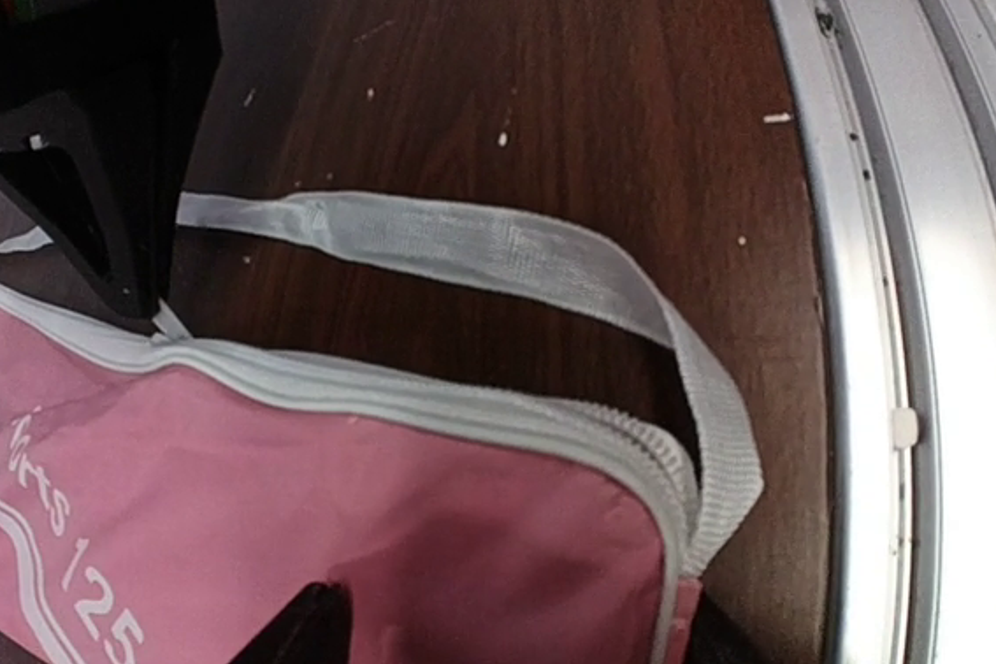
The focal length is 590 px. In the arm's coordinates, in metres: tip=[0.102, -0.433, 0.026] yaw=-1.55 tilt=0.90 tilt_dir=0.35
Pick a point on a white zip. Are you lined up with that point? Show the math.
White zip: pixel (596, 436)
Spot straight below the gripper: (507, 618)
Error right in the image: about 0.017 m
Error up in the image: about 0.033 m
Image right, in the arm's axes = (cos(yaw), sin(yaw)) = (cos(-1.55), sin(-1.55)) = (0.021, -1.000)
Image up, in the arm's axes = (-sin(yaw), cos(yaw)) = (1.000, 0.021)
Move = error right * image right + error up * image up = 0.017 * (0.021, -1.000) + 0.033 * (1.000, 0.021) = (0.033, -0.016) m
Goal = tip + move = (0.102, -0.433) + (0.033, -0.016) = (0.135, -0.449) m
Length of the move = sqrt(0.033^2 + (-0.016)^2) = 0.037 m
Lined up (within 0.02 m)? 0.037 >= 0.02, so no
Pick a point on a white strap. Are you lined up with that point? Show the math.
White strap: pixel (513, 252)
Spot straight below the gripper: (507, 618)
Error right in the image: about 0.000 m
Error up in the image: about 0.076 m
Image right, in the arm's axes = (cos(yaw), sin(yaw)) = (cos(-1.55), sin(-1.55)) = (0.021, -1.000)
Image up, in the arm's axes = (-sin(yaw), cos(yaw)) = (1.000, 0.021)
Move = error right * image right + error up * image up = 0.000 * (0.021, -1.000) + 0.076 * (1.000, 0.021) = (0.076, 0.002) m
Goal = tip + move = (0.102, -0.433) + (0.076, 0.002) = (0.178, -0.431) m
Length of the move = sqrt(0.076^2 + 0.002^2) = 0.076 m
Lined up (within 0.02 m)? 0.076 >= 0.02, so no
